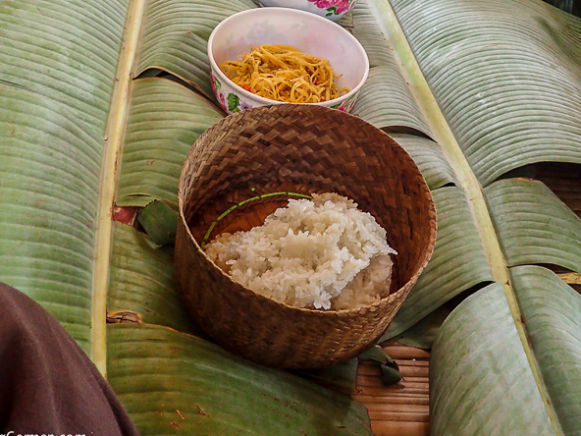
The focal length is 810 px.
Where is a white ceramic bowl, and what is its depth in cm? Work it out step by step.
Location: (288, 34)
Opposite edges: (207, 50), (366, 56)
Size in the image = sqrt((366 - 207)**2 + (56 - 50)**2) = 159 px
Actual size ~ 17.2 cm
Distance from the camera = focal length * actual size / size in the image = 810 * 17.2 / 159 = 87.6 cm
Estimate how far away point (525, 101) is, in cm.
86.0
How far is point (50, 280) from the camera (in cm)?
64.3
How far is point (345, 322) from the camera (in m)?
0.609
